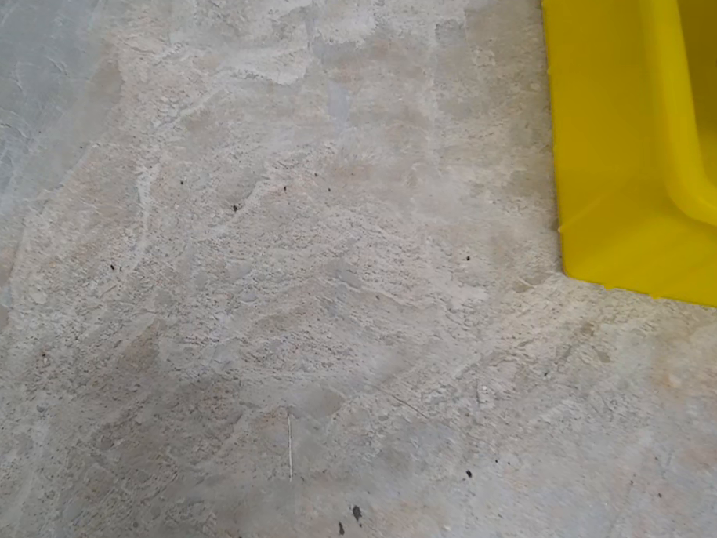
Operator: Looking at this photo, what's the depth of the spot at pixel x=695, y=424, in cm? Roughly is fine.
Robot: 25 centimeters
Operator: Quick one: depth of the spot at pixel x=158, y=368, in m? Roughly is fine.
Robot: 0.19 meters
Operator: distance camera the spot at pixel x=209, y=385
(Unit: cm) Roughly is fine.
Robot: 20 centimeters
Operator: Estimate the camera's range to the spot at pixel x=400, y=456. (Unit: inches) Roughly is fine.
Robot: 8 inches
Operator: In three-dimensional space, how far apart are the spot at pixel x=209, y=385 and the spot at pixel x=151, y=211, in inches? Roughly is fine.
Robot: 3 inches
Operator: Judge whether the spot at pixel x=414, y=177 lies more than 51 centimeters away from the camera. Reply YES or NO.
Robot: NO
